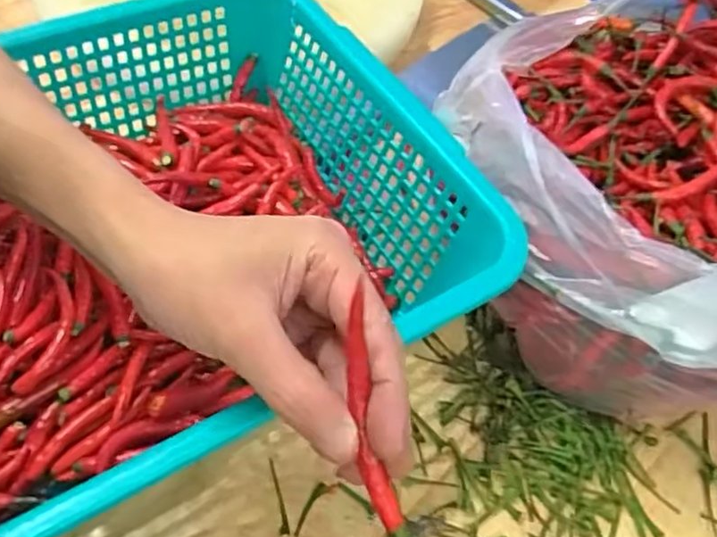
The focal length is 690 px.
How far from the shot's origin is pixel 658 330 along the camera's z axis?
14.78 inches

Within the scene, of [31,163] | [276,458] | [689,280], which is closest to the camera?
[31,163]

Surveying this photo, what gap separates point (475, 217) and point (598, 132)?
158mm

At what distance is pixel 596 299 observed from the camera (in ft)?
1.21

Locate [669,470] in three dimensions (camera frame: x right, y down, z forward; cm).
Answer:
(18.3, 11.9, 44.7)

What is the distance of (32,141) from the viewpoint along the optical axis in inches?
11.68

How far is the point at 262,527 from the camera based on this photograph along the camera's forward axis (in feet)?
1.27

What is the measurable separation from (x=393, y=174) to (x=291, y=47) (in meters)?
0.13

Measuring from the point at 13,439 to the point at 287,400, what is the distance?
0.20m

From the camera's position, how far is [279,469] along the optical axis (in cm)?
40.6

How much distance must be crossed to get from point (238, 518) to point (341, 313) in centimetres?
17.2

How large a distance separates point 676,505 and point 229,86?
16.06 inches

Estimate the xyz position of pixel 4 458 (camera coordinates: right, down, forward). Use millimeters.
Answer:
(-191, 101, 361)

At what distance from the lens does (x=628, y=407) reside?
1.407ft

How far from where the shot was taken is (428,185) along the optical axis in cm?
42.2

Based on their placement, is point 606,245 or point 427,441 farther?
point 427,441

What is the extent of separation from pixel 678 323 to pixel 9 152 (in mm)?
338

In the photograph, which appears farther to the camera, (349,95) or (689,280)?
(349,95)

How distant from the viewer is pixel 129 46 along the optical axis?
1.494 ft

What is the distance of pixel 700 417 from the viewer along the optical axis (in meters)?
0.46

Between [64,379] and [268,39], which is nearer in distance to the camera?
[64,379]

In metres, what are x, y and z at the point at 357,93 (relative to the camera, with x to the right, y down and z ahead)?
(-0.002, -0.117, 0.448)

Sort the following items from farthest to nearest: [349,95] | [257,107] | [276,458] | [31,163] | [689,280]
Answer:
1. [257,107]
2. [349,95]
3. [276,458]
4. [689,280]
5. [31,163]
